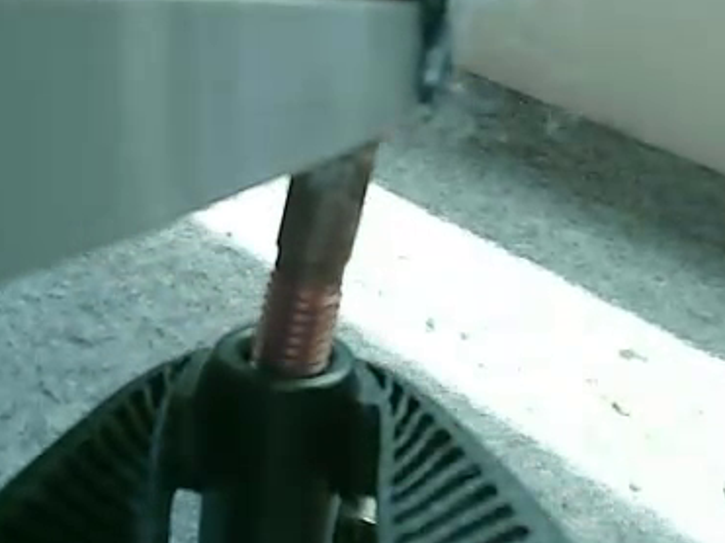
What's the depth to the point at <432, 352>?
Roughly 325 millimeters.
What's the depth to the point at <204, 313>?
Roughly 324 millimeters.
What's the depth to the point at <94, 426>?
Roughly 106 millimeters.
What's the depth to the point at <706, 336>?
Roughly 355 millimeters.
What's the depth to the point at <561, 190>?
Roughly 430 millimeters.
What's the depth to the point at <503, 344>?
Roughly 333 millimeters.
